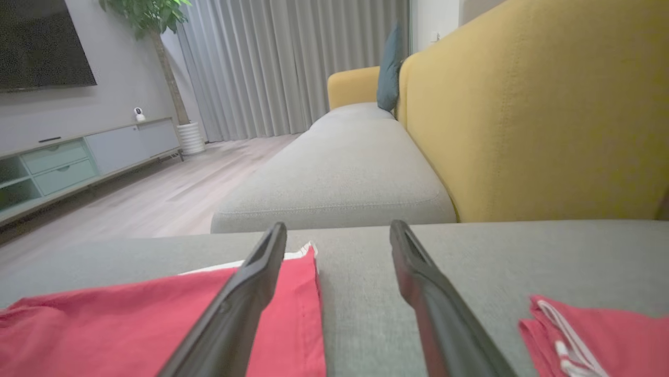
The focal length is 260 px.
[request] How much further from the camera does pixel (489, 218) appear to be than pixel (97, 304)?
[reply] 23 cm
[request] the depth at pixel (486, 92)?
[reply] 41 cm
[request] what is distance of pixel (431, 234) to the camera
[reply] 33 cm
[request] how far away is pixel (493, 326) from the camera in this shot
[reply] 19 cm
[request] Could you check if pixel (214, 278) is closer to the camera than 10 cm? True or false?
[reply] false
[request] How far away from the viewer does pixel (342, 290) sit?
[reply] 24 cm
